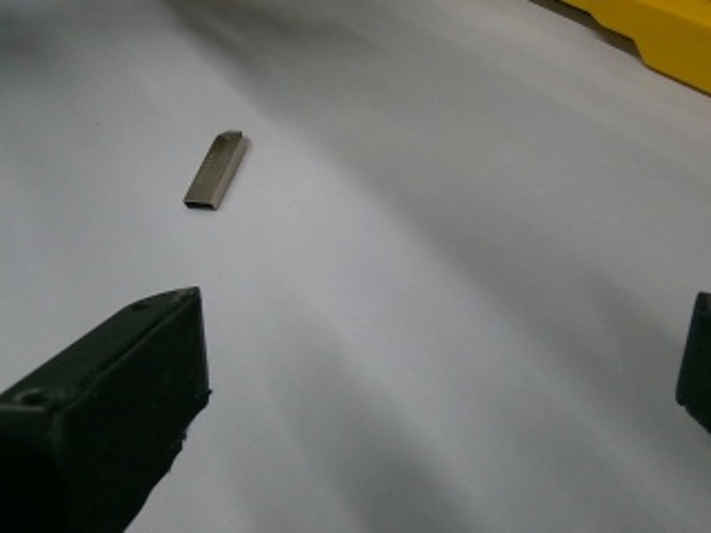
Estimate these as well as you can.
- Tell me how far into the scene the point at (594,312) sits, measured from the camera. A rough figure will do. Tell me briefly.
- The camera is separated from the point at (594,312) by 13 centimetres.
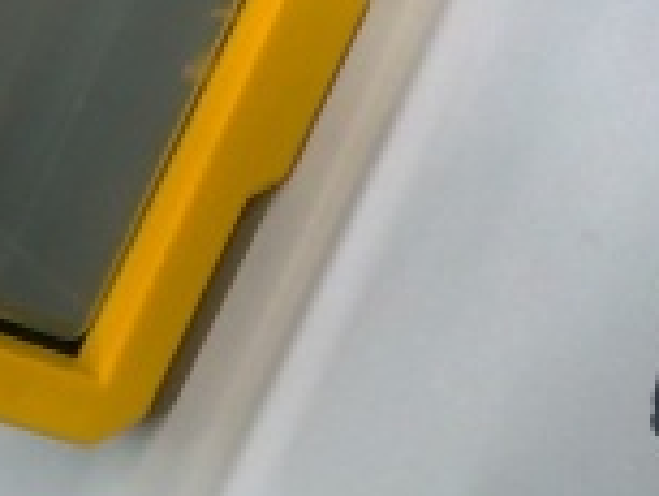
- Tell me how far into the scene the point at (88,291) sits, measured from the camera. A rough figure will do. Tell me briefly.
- The camera is separated from the point at (88,291) by 22 centimetres.
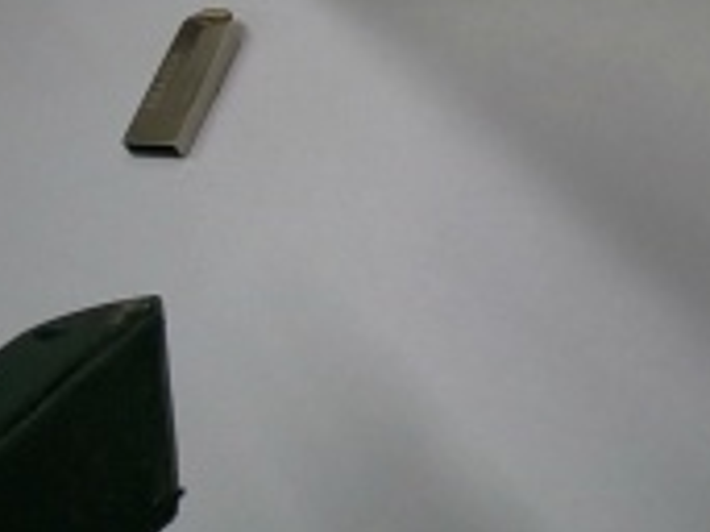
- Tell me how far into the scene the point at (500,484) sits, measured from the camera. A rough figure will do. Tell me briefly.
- The camera is separated from the point at (500,484) by 13 centimetres.
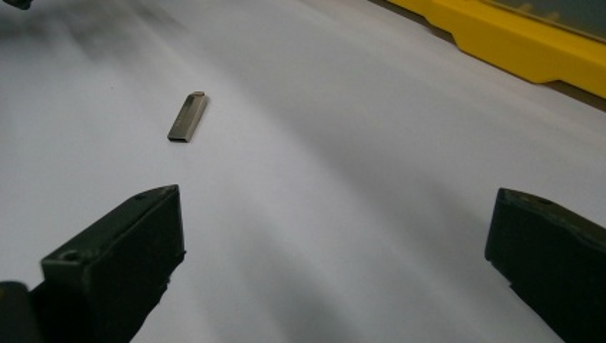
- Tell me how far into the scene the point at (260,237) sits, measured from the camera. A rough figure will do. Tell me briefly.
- The camera is separated from the point at (260,237) by 14 centimetres.
